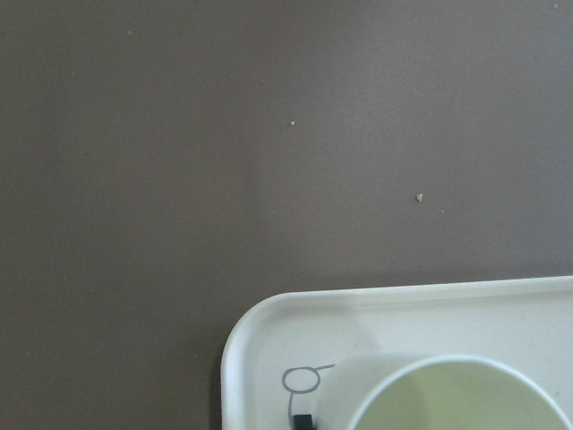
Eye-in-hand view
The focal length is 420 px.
Input: Depth to the point at x=320, y=104, please.
[A] 0.242 metres
[B] 0.343 metres
Output: A
Input: How far off is the point at x=548, y=157 from whoever took this picture?
[A] 0.254 metres
[B] 0.133 metres
Output: A
Input: Find the depth of the point at x=210, y=233.
[A] 0.217 metres
[B] 0.106 metres
Output: A
